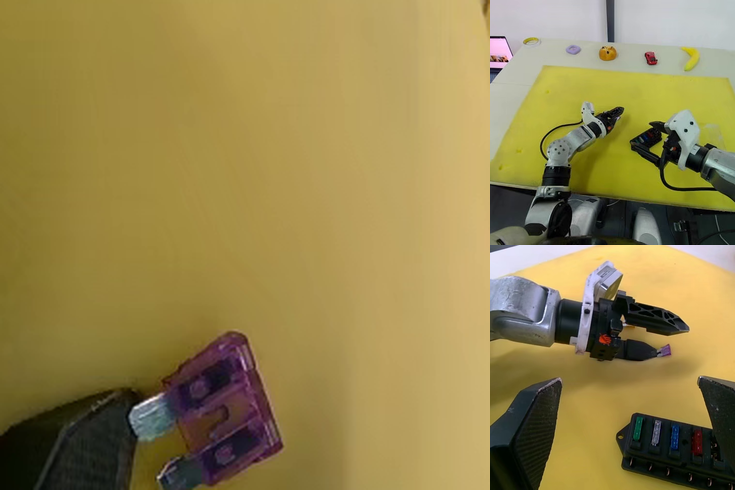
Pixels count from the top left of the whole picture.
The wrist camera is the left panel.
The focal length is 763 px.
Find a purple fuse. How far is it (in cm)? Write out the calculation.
Position in the image: (218, 417)
Edges: (181, 365), (233, 476)
Span in pixels = √((233 − 181)² + (476 − 365)²) = 123 px
True span ≈ 1.7 cm
Distance from the camera = focal length × true span / span in pixels = 763 × 1.7 / 123 = 10.5 cm
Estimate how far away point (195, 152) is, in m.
0.112
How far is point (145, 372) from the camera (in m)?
0.101
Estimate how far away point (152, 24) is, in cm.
10.4
